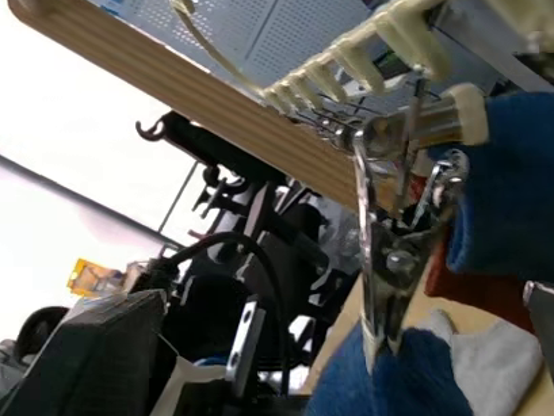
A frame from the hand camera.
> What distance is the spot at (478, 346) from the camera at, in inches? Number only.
15.8
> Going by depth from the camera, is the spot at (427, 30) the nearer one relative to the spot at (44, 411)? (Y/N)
N.
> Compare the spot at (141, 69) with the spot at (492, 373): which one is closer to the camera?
spot at (492, 373)
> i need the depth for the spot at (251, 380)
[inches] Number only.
8.5
